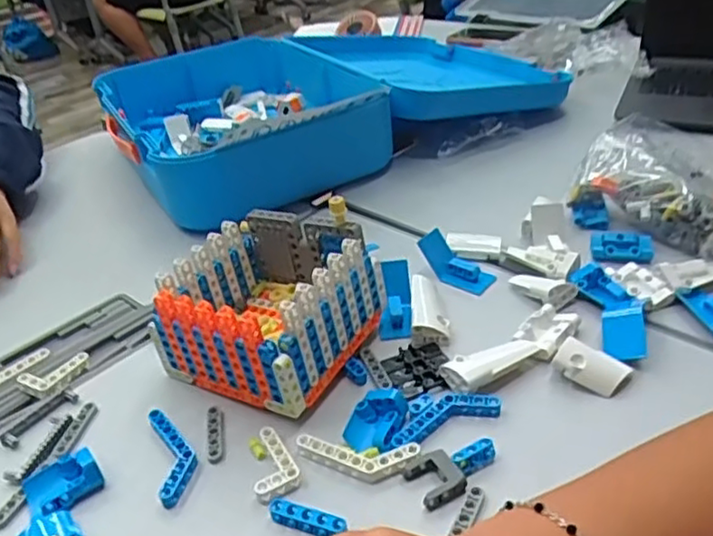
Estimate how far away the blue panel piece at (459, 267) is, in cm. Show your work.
Edges: (420, 238), (484, 292)
Actual span: about 7.5 cm
Apparent span = sqrt((484 - 420)^2 + (292 - 238)^2) = 84 px
Focal length: about 670 px
Distance = focal length * actual span / apparent span = 670 * 7.5 / 84 = 59.8 cm
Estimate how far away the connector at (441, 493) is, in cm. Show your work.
Edges: (419, 456), (452, 500)
Actual span: about 3.5 cm
Apparent span = sqrt((452 - 419)^2 + (500 - 456)^2) = 55 px
Distance = focal length * actual span / apparent span = 670 * 3.5 / 55 = 42.6 cm
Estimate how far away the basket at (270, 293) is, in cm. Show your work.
Edges: (153, 299), (387, 299)
Actual span: about 18.2 cm
Apparent span = 387 - 153 = 234 px
Distance = focal length * actual span / apparent span = 670 * 18.2 / 234 = 52.1 cm
